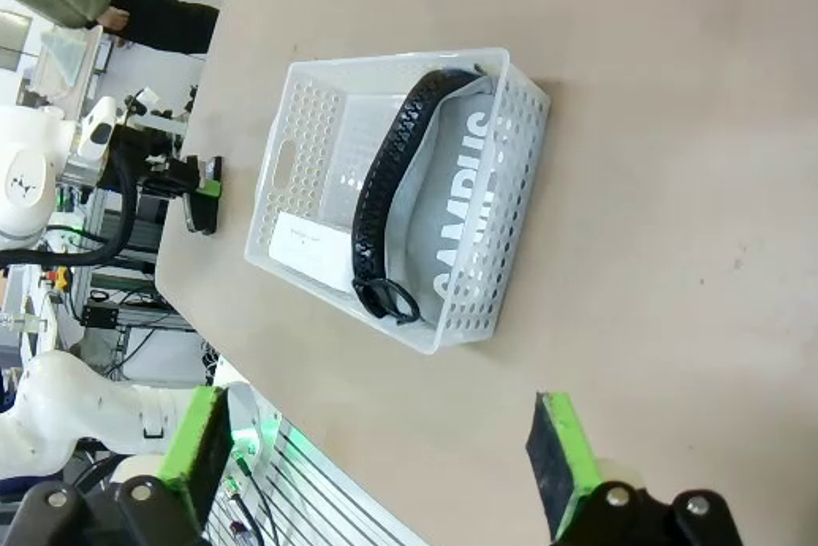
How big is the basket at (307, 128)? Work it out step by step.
Physical size: about 21.0 cm
Edge pixels: (361, 319), (428, 52)
Apparent size = sqrt((428 - 361)^2 + (319 - 52)^2) = 275 px
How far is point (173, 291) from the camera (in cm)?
92.1
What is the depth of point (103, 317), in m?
2.193
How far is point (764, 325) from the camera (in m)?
0.266
